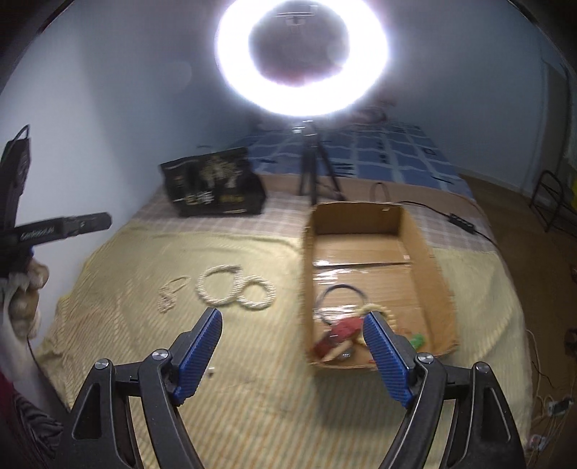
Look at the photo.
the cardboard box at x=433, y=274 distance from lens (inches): 10
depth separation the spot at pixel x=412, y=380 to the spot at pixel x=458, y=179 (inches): 20
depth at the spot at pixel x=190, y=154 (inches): 30
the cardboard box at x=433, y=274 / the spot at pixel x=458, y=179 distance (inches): 23
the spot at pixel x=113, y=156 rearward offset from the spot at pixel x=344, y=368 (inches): 10
